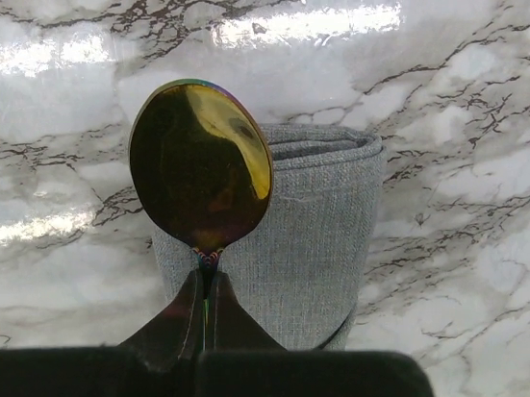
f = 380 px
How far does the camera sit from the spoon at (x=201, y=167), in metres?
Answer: 0.115 m
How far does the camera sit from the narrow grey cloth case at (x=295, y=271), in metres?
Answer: 0.154 m
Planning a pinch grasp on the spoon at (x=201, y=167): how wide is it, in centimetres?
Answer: 4.4 cm
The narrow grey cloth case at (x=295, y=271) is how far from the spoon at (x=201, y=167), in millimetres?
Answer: 64 mm
